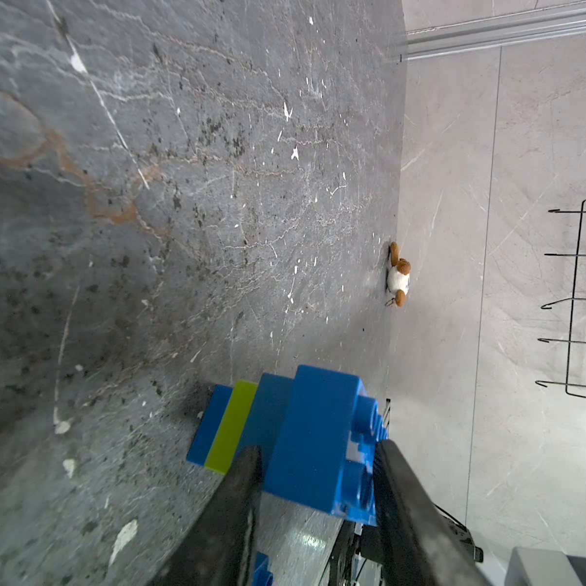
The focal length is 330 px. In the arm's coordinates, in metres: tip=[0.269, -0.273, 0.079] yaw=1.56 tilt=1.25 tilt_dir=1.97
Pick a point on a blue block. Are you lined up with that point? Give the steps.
Blue block: pixel (210, 424)
Going straight down, the gripper lands at: (318, 465)
Error right in the image: about 0.027 m, ignoring height (the point only appears left of the landing spot because of the viewpoint)
Error up in the image: about -0.011 m, ignoring height (the point only appears above the landing spot because of the viewpoint)
Image right, in the arm's axes = (cos(yaw), sin(yaw)) = (cos(1.56), sin(1.56)) = (0.011, 1.000)
Image up, in the arm's axes = (-sin(yaw), cos(yaw)) = (-1.000, 0.011)
Move = error right * image right + error up * image up = 0.027 * (0.011, 1.000) + (-0.011) * (-1.000, 0.011) = (0.011, 0.027) m
New position = tip + move = (0.269, -0.273) + (0.011, 0.027) = (0.280, -0.246) m
Length of the move = sqrt(0.011^2 + 0.027^2) = 0.029 m
Lined up (within 0.02 m)? 0.029 >= 0.02, so no
